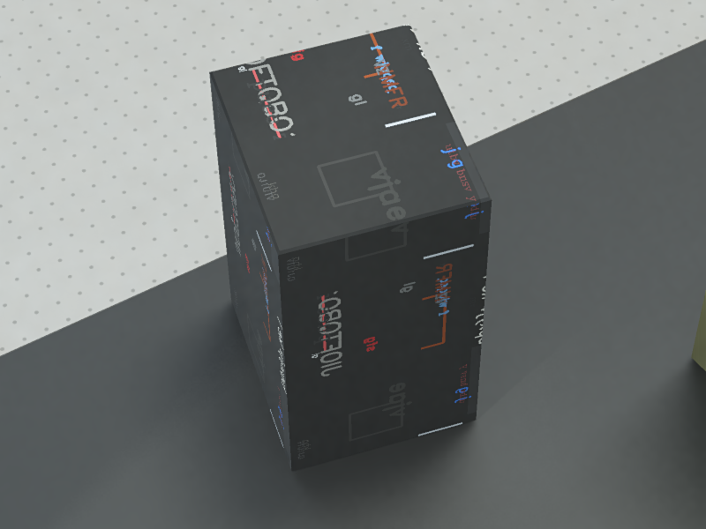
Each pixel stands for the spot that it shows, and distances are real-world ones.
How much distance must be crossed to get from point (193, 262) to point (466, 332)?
1252 mm

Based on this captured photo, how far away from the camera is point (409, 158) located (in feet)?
2.05

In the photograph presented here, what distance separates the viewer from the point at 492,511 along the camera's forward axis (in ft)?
2.28

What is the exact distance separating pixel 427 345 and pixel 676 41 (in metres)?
1.46

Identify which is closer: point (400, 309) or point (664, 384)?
point (400, 309)

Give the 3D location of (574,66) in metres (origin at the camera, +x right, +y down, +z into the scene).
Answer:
(0.222, -0.198, 2.051)

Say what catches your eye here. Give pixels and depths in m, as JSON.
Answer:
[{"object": "box", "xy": [352, 242], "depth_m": 0.612}]

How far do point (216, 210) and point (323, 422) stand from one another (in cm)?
127.0

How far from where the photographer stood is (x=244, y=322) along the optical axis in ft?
2.39

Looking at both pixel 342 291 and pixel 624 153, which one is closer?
pixel 342 291

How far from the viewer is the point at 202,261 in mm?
1909

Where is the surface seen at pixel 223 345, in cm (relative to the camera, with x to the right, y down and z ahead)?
(-4.6, 2.9, 73.6)

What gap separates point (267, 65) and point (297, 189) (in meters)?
0.05

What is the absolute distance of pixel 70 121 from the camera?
201.4cm

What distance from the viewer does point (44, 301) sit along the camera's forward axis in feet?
6.18

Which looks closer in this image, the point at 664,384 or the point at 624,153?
the point at 664,384

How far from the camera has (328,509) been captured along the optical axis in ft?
2.28

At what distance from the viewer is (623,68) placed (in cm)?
204.9
